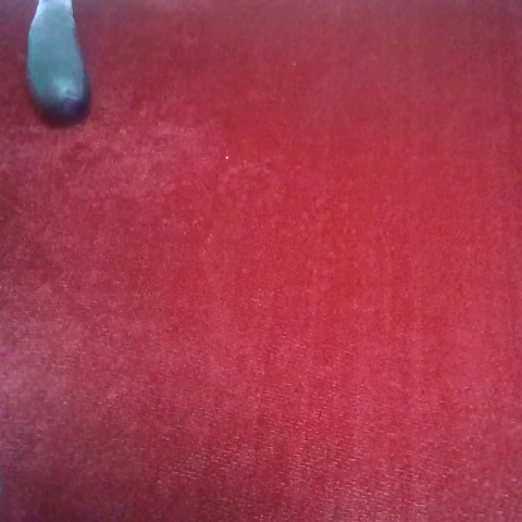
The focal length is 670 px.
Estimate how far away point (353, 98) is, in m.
0.510
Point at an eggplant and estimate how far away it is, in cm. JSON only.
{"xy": [57, 64], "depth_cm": 50.2}
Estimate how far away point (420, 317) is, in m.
0.406
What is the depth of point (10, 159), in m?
0.499
